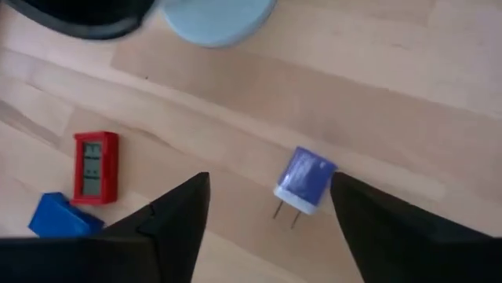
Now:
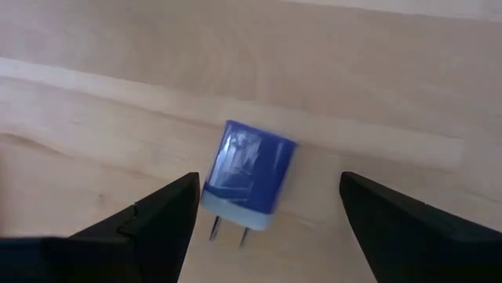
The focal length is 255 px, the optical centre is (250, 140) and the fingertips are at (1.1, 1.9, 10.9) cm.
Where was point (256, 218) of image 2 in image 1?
[307, 206]
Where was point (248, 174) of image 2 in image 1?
[306, 179]
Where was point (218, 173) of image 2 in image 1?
[288, 175]
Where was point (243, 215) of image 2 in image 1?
[299, 203]
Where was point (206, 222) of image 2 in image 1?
[273, 205]
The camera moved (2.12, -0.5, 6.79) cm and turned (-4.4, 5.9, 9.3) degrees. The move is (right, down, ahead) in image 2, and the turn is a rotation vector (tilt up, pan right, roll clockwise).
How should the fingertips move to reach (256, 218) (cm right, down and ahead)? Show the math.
Match in image 1: (307, 206)
Lens distortion: small
Without the rotation = (307, 206) rotated by (4.4, -5.9, -9.3) degrees = (287, 177)
Parallax in y = 177 - 218 = -41 px
Pixels from centre = 177 - 140 = 37 px
Depth = (focal length · move down - pixels from centre · move ahead) / parallax = (255 · (-0.5) - 37 · 6.79) / (-41) = (-127.5 - 251.23) / (-41) = -378.73 / (-41) = 9.2 cm
Right of the camera = (x - centre x) · depth / focal length = (256 - 250) · 9.2 / 255 = 0.2 cm
Down from the camera = (y - centre y) · depth / focal length = (218 - 140) · 9.2 / 255 = 2.8 cm
From the fingertips = (right, down, depth) - fingertips = (0.2, 2.8, 9.2) - (1.1, 1.9, 10.9) = (-0.9, 0.9, -1.7) cm
Would the fingertips close on that exact spot? yes
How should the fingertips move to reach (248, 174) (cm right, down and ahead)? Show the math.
Match in image 1: (306, 179)
Lens distortion: small
Without the rotation = (306, 179) rotated by (4.4, -5.9, -9.3) degrees = (283, 152)
Parallax in x = 283 - 248 = 35 px
Pixels from centre = 283 - 250 = 33 px
Depth = (focal length · move right - pixels from centre · move ahead) / parallax = (255 · 2.12 - 33 · 6.79) / 35 = (540.6 - 224.07) / 35 = 316.53 / 35 = 9.0 cm
Right of the camera = (x - centre x) · depth / focal length = (248 - 250) · 9.0 / 255 = -0.1 cm
Down from the camera = (y - centre y) · depth / focal length = (174 - 140) · 9.0 / 255 = 1.2 cm
From the fingertips = (right, down, depth) - fingertips = (-0.1, 1.2, 9.0) - (1.1, 1.9, 10.9) = (-1.2, -0.7, -1.9) cm
Would the fingertips close on that exact spot? maybe
